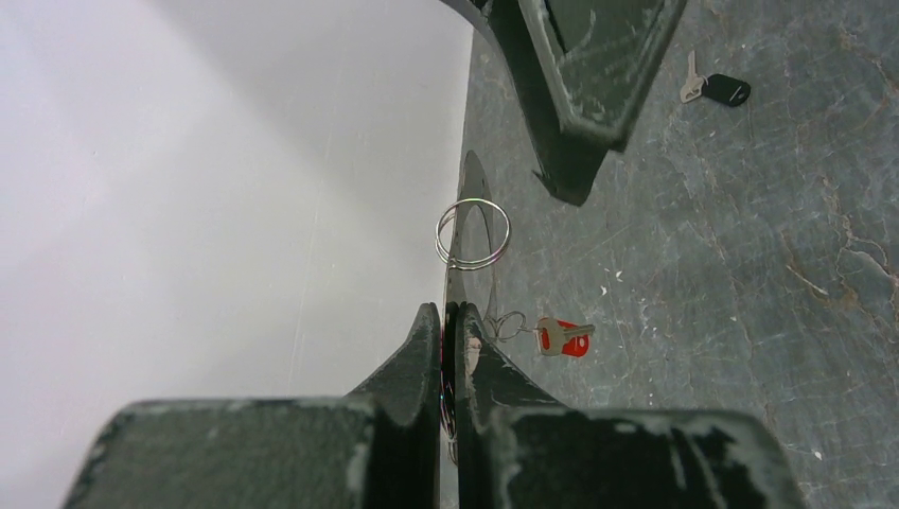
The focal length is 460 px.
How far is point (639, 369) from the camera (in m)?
0.435
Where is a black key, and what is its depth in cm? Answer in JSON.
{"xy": [728, 90], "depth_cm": 40.5}
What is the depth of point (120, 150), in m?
0.618
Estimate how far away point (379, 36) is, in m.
0.836
